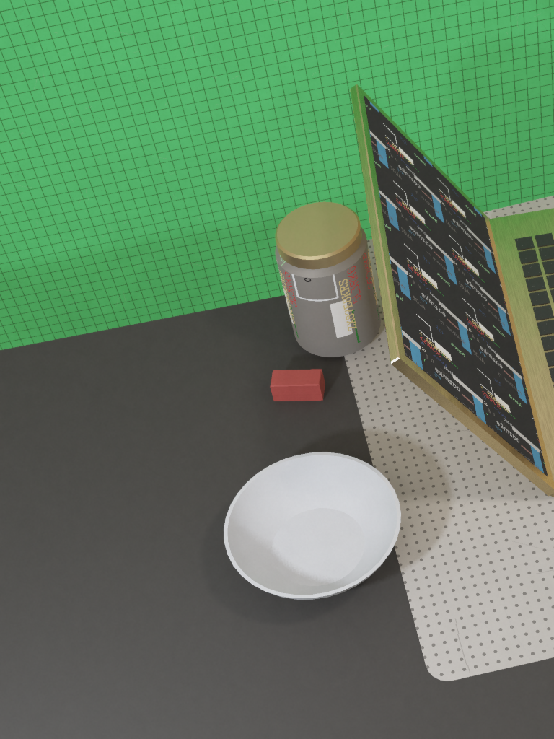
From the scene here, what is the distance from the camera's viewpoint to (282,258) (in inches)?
44.62

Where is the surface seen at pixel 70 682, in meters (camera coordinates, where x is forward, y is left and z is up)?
(1.013, 0.160, -0.242)

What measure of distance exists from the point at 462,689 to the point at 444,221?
0.418 metres

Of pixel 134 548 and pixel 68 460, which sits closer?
pixel 134 548

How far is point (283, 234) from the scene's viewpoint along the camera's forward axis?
113.5 centimetres

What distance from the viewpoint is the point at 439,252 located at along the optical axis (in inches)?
43.41

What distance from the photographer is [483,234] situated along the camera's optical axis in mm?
1231

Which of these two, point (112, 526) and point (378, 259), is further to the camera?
point (112, 526)

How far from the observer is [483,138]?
1.602 metres

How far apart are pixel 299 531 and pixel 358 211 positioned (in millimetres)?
691

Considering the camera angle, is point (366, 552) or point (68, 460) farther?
point (68, 460)

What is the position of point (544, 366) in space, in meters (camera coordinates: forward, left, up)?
(1.130, -0.230, 0.003)

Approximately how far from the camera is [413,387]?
1.157 metres

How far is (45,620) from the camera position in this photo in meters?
1.058

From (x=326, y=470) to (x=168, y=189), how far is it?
0.642 meters

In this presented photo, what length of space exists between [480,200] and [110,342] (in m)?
0.614

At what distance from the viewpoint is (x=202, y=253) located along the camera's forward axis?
1.695 metres

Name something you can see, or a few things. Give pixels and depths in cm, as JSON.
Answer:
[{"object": "bowl", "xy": [312, 525], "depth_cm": 106.9}]
